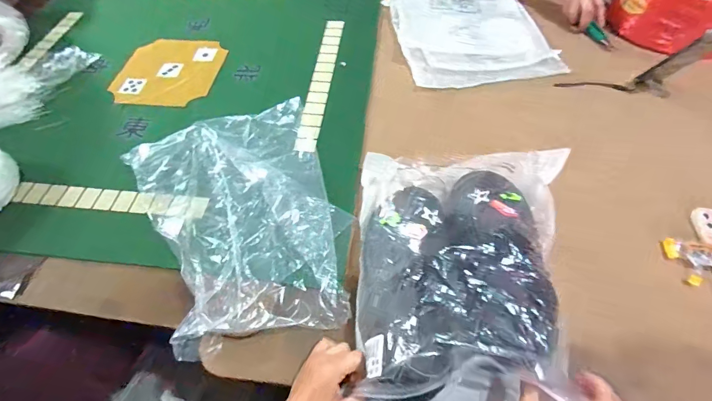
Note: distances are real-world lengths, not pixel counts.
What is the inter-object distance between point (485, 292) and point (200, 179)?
45.7cm

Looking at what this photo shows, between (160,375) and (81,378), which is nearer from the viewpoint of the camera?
(81,378)

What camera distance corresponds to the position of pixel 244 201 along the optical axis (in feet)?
1.790

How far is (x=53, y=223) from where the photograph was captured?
1.814 ft

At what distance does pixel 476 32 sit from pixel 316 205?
1.690ft

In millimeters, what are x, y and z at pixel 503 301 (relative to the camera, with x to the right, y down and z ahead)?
(155, 106, 373)

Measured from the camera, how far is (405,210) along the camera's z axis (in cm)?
46.0

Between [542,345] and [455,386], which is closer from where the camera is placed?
[542,345]

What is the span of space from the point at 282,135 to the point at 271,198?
13.4 cm

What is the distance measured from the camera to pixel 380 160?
0.548m

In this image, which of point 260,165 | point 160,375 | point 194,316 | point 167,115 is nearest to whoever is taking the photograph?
point 194,316

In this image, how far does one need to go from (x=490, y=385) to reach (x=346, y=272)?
0.228 metres

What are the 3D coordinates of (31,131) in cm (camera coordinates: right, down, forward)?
(-60.1, -12.8, 66.0)

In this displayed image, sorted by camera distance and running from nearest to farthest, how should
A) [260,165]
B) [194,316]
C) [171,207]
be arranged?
[194,316], [171,207], [260,165]

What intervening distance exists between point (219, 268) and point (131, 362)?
0.480 metres

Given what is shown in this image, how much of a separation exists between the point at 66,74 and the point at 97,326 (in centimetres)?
49.8

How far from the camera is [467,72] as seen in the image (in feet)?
2.361

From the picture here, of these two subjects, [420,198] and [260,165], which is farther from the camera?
[260,165]

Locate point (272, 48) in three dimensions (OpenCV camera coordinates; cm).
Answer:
(-21.1, -38.4, 90.0)

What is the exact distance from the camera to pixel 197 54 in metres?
0.762

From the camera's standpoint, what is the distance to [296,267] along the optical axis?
50.0 centimetres

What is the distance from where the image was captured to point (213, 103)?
726 mm

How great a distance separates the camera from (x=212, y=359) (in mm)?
455
